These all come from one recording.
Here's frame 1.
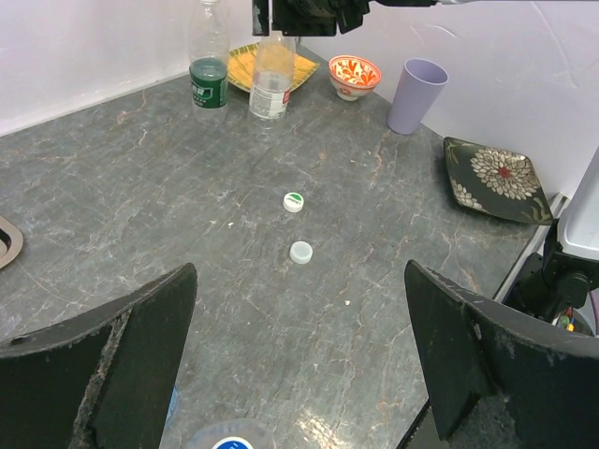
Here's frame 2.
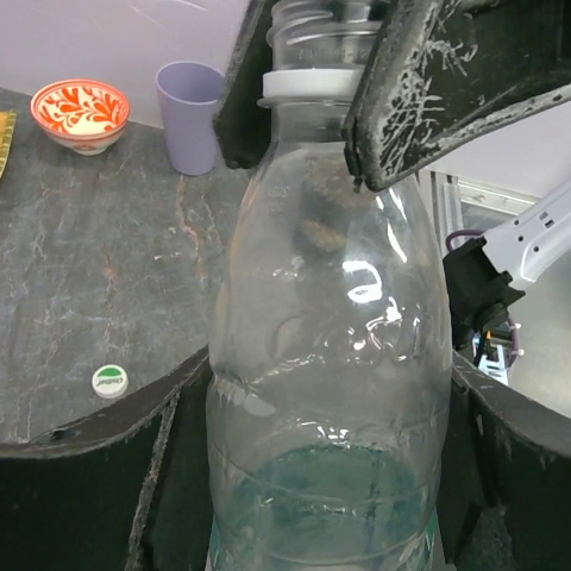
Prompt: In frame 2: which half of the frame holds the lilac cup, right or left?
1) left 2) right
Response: 1) left

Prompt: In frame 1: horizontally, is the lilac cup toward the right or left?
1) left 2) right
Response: 2) right

